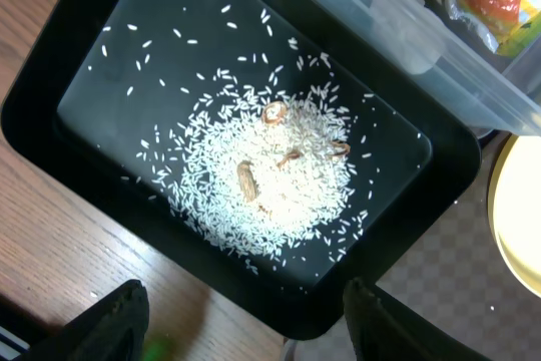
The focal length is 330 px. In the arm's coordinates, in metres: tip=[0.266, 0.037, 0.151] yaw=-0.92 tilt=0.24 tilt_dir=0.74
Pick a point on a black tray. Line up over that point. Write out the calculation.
Black tray: at (76, 125)
Where the gripper would land: (246, 182)
Offset right in the image ≈ -0.130 m
Offset up in the image ≈ 0.040 m
Image right, in the arm's axes = (cos(yaw), sin(yaw)) = (cos(-0.92), sin(-0.92)) = (0.606, -0.796)
Image up, in the arm's axes = (-sin(yaw), cos(yaw)) = (0.796, 0.606)
Move = offset right · image right + offset up · image up = -0.130 · (0.606, -0.796) + 0.040 · (0.796, 0.606) = (-0.047, 0.128) m
New position = tip + move = (0.266, 0.037) + (-0.047, 0.128) = (0.219, 0.165) m
Distance to move = √((-0.047)² + 0.128²) = 0.136 m
Lined up before moving (within 0.02 m)? 0.136 ≥ 0.02, so no
